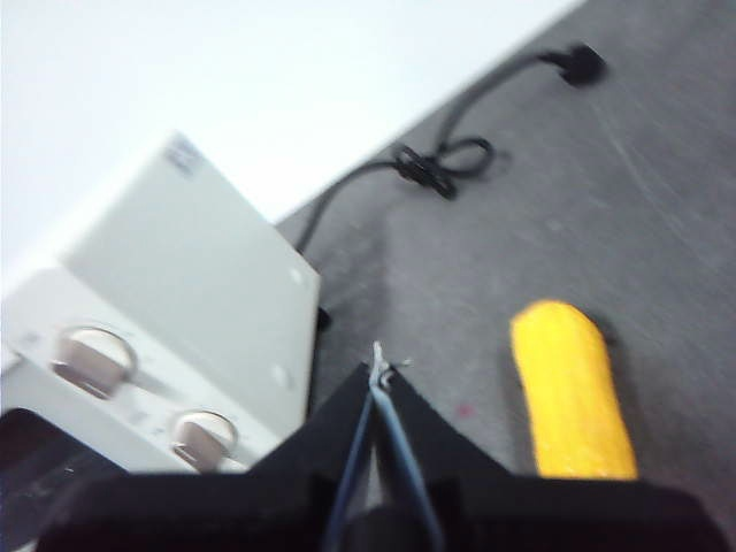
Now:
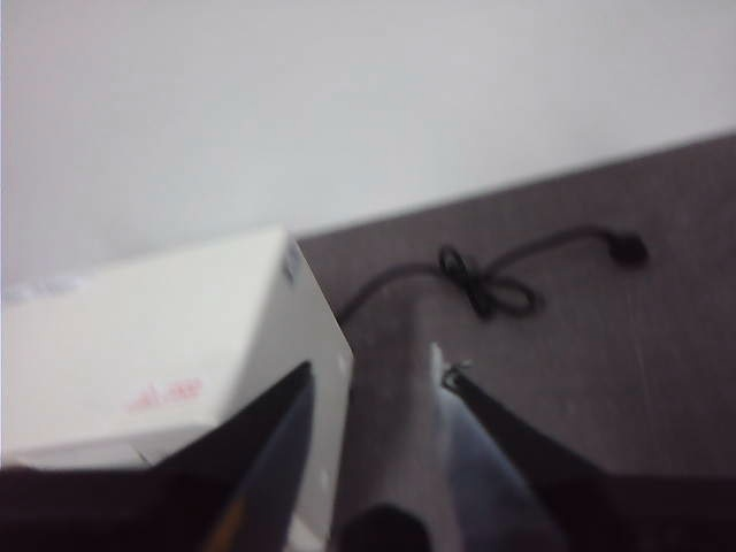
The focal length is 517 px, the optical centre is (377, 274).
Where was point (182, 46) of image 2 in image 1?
[94, 62]
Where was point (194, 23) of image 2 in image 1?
[97, 34]
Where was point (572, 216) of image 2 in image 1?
[526, 79]
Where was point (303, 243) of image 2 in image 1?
[280, 227]
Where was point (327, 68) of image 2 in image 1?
[233, 32]
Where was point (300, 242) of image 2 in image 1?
[278, 227]
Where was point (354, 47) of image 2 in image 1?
out of view
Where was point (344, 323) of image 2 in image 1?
[319, 267]
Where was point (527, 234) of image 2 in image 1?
[484, 114]
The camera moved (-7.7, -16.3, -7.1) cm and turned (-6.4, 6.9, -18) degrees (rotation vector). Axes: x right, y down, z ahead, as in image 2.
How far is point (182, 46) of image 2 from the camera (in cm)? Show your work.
In image 1: (94, 62)
Lens distortion: small
With the camera's turn undone = (94, 62) rotated by (6.4, -6.9, 18) degrees = (89, -128)
Shift in y = -128 - 46 = -174 px
Pixels from centre = -128 - 274 = -402 px
Depth = (focal length · move down - pixels from centre · move ahead) / shift = (517 · (-16.3) - (-402) · (-7.1)) / (-174) = (-8427.1 - 2854.2) / (-174) = -11281.3 / (-174) = 64.8 cm
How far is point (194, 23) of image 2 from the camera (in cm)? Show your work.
In image 1: (97, 34)
Lens distortion: small
With the camera's turn undone = (97, 34) rotated by (6.4, -6.9, 18) degrees = (101, -159)
Shift in y = -159 - 23 = -182 px
Pixels from centre = -159 - 274 = -433 px
Depth = (focal length · move down - pixels from centre · move ahead) / shift = (517 · (-16.3) - (-433) · (-7.1)) / (-182) = (-8427.1 - 3074.3) / (-182) = -11501.4 / (-182) = 63.2 cm
